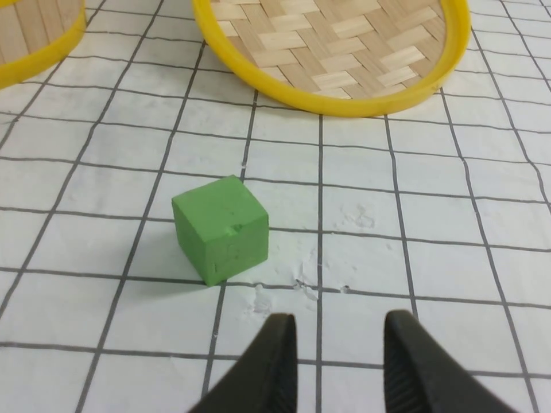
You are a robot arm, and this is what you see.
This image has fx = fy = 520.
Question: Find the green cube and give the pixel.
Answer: (221,228)

